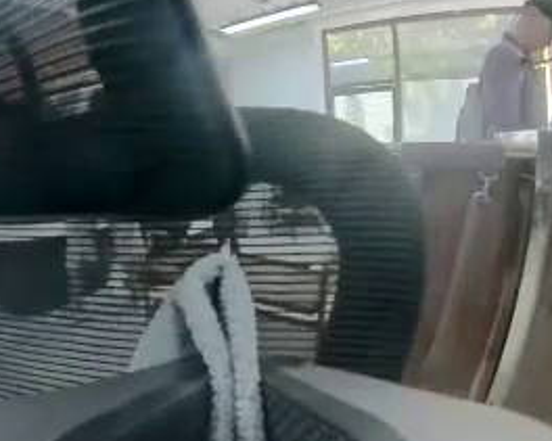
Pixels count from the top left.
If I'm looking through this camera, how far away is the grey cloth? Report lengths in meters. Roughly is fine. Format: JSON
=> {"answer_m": 0.1}
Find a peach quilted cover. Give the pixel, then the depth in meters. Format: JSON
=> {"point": null, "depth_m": null}
